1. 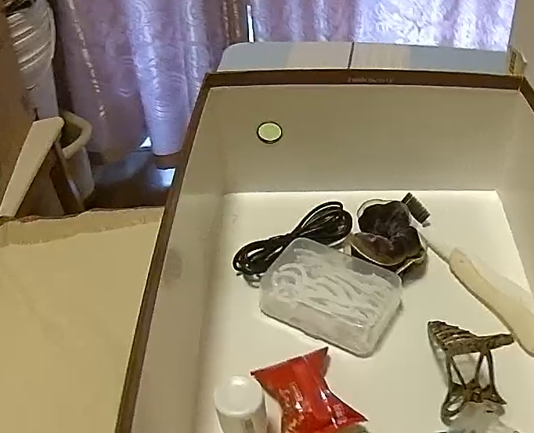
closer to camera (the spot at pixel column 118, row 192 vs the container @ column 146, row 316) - The container @ column 146, row 316.
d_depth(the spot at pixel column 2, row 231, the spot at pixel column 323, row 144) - 49 cm.
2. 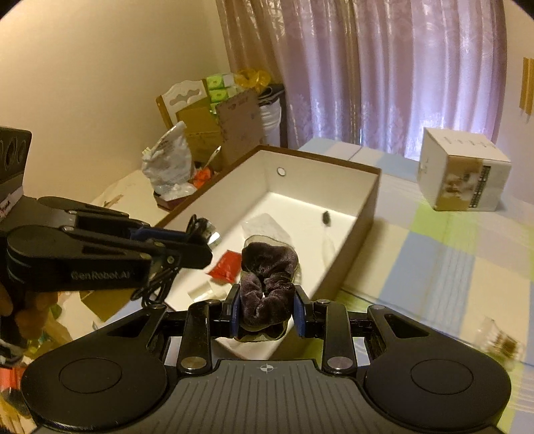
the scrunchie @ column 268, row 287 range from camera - 13 cm.
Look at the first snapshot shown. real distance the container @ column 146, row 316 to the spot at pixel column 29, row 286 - 65 cm.
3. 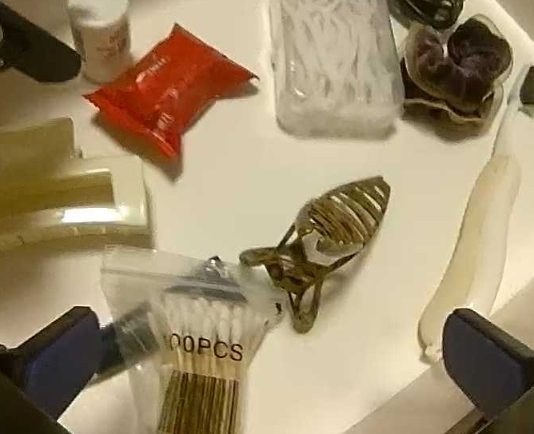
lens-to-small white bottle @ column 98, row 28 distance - 23 cm.
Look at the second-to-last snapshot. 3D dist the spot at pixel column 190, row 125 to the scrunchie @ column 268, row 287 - 115 cm.
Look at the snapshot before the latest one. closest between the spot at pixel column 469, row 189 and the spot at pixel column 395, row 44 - The spot at pixel column 469, row 189.
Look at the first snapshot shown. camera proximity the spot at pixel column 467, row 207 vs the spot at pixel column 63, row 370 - The spot at pixel column 467, row 207.
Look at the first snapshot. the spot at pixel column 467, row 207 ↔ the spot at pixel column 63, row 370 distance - 55 cm.
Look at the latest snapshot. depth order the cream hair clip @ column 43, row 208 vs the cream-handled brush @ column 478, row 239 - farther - The cream-handled brush.
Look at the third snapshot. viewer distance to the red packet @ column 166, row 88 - 25 cm.
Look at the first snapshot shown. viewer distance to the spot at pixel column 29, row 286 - 85 cm.
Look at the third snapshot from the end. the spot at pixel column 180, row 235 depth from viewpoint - 34 cm.
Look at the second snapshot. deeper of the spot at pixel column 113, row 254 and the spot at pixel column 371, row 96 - The spot at pixel column 371, row 96.
